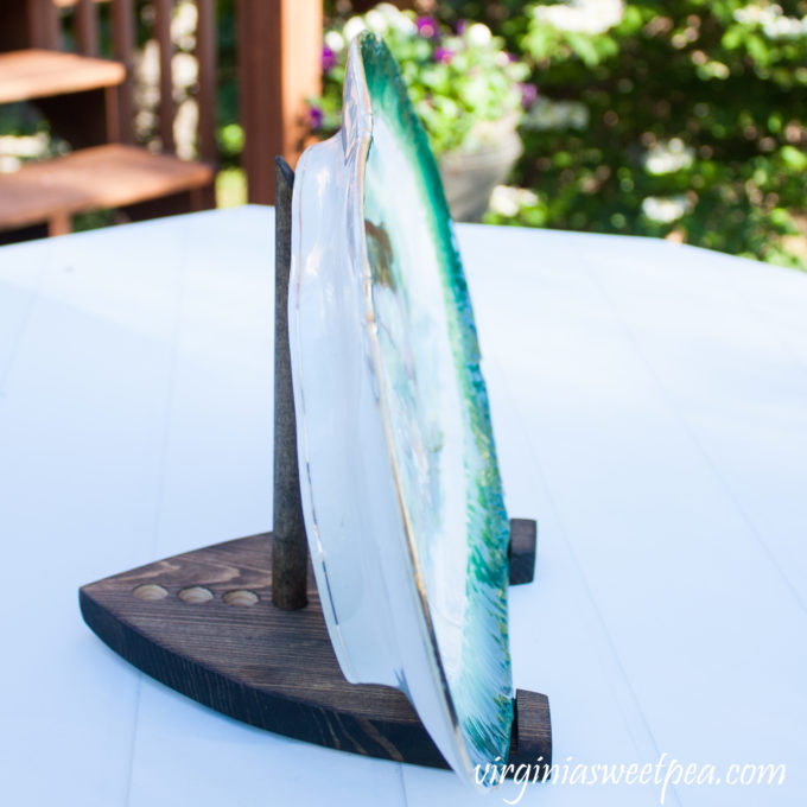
The distance separating point (220, 628) and the glass platter seen at (395, 424) is roughly 8in.
The wooden display stand seen at (279, 616) and point (685, 395) sit about 15in from each other.
The distance from the camera to the glass platter is 24in.
The camera sees point (763, 591) at a depth of 33in.
The distance of point (77, 469) from point (763, 591) is about 15in.
The distance from the camera to the wooden display stand is 30in.
